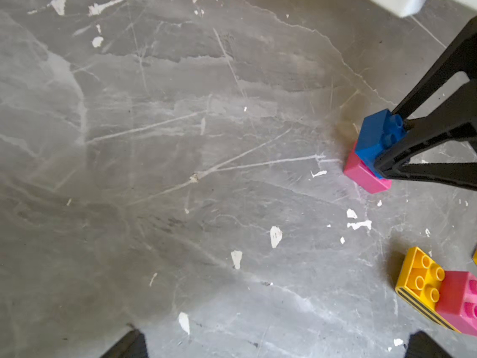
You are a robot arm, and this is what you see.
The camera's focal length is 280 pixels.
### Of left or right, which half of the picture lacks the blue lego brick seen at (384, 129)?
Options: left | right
left

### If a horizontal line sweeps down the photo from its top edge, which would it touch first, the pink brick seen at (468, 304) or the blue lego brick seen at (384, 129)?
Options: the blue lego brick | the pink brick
the blue lego brick

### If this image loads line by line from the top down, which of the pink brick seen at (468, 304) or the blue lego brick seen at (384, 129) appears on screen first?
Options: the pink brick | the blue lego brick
the blue lego brick

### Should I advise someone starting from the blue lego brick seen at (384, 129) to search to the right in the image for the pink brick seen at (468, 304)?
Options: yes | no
yes

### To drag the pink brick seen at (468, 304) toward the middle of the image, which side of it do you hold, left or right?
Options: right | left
left

